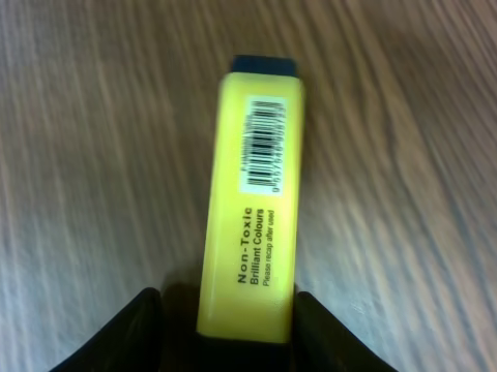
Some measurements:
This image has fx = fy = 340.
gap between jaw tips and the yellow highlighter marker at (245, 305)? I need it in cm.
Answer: 1.3
